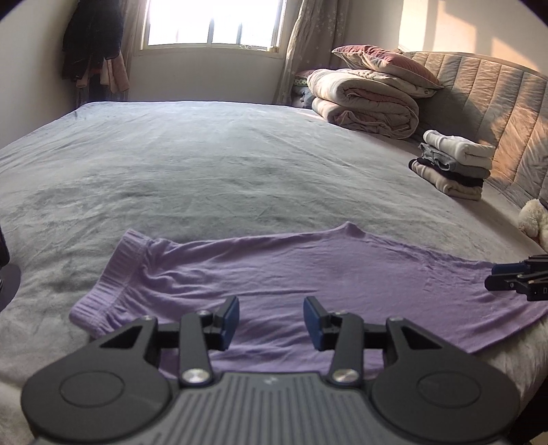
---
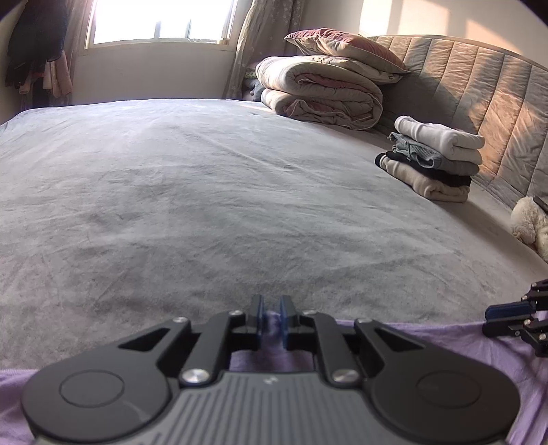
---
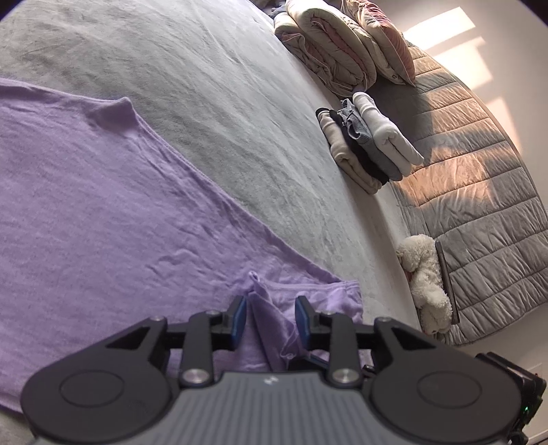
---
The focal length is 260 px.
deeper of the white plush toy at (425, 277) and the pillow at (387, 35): The pillow.
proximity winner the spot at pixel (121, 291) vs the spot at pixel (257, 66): The spot at pixel (121, 291).
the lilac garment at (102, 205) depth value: 12 cm.
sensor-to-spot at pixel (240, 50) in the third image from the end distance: 203 cm.
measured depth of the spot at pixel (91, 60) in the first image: 136 cm.
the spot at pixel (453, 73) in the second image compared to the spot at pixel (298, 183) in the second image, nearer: The spot at pixel (298, 183) in the second image.
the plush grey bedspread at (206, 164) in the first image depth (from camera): 45 cm.
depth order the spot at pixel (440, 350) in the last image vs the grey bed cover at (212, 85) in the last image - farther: The grey bed cover at (212, 85) in the last image.
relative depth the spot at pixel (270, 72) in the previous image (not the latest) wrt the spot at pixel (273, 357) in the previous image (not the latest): 90 cm.
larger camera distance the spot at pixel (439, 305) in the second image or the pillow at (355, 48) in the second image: The pillow at (355, 48) in the second image.
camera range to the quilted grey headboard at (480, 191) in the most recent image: 73 cm.
